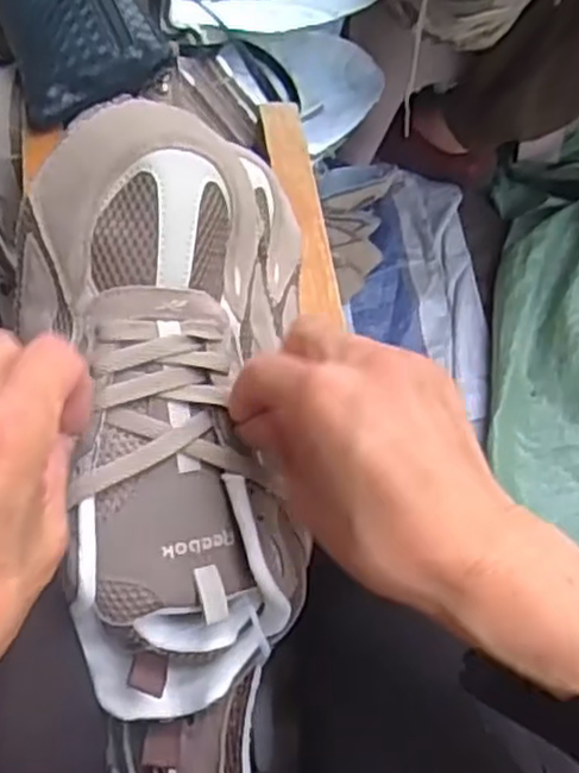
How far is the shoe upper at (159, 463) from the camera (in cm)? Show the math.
Edge pixels: (151, 100), (167, 721)
Actual size ≈ 27.0 cm
Size in pixels = √((167 − 151)² + (721 − 100)²) = 621 px
Focal length ≈ 830 px
Depth = focal length × actual size ÷ size in pixels = 830 × 27.0 ÷ 621 = 36.1 cm
